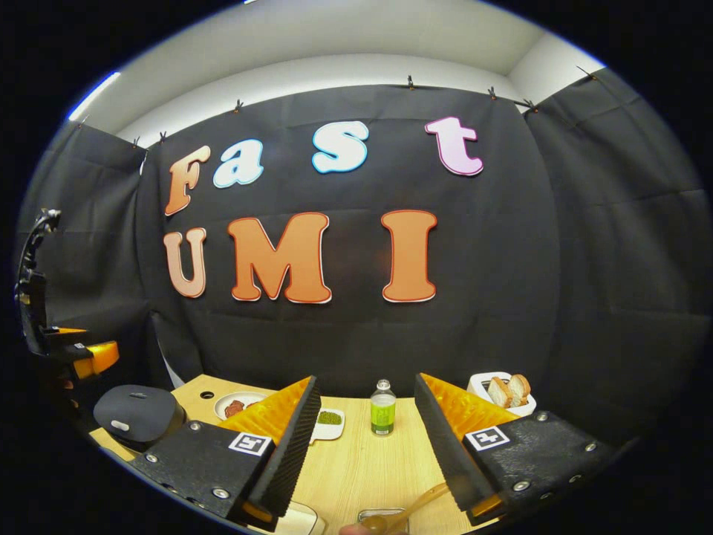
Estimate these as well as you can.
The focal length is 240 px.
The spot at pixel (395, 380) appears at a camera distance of 74.3 cm.
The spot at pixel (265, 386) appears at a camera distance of 80.7 cm.
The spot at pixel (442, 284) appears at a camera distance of 72.2 cm.
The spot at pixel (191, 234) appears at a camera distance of 78.0 cm.
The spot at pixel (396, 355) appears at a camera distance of 74.2 cm.
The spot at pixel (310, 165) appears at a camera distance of 72.5 cm.
